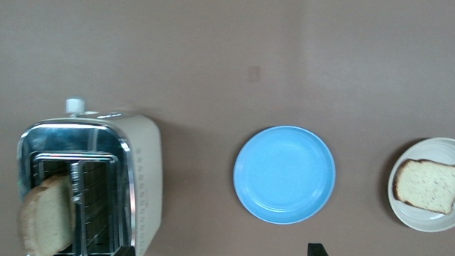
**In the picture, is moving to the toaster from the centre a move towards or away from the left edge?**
towards

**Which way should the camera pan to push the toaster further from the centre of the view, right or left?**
right

